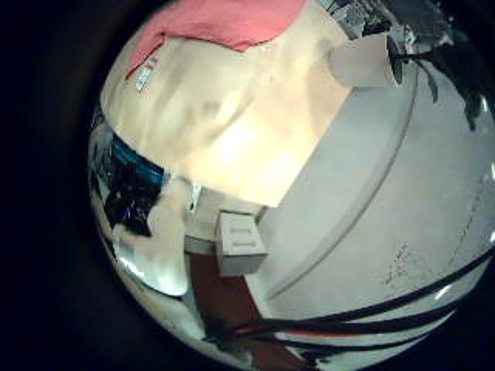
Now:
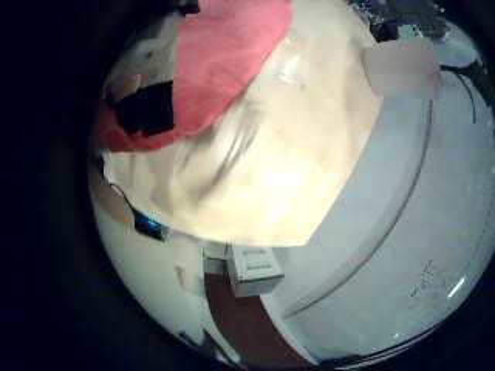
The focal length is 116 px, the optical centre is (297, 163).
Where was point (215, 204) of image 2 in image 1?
[210, 155]
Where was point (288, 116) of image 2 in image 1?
[261, 99]
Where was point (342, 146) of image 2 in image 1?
[305, 123]
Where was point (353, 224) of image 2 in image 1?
[330, 204]
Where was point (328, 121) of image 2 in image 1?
[292, 103]
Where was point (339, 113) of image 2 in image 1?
[302, 98]
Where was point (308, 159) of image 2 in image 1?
[276, 130]
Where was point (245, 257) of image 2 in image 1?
[232, 234]
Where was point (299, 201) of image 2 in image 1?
[270, 162]
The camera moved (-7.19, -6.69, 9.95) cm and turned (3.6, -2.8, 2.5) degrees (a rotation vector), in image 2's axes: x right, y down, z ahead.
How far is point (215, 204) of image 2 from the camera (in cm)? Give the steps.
Match in image 1: (210, 155)
Lens distortion: too large to triangulate
Depth ≈ 17.2 cm
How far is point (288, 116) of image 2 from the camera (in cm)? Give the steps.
Match in image 1: (261, 99)
Lens distortion: too large to triangulate
Depth ≈ 19.0 cm
